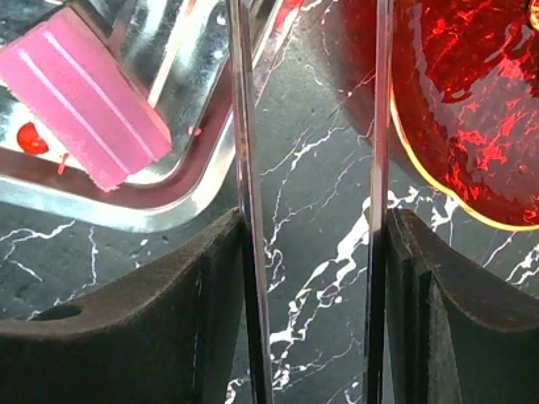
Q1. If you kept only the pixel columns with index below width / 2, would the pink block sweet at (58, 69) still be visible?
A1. yes

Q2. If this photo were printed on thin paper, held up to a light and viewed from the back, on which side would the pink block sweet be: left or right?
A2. right

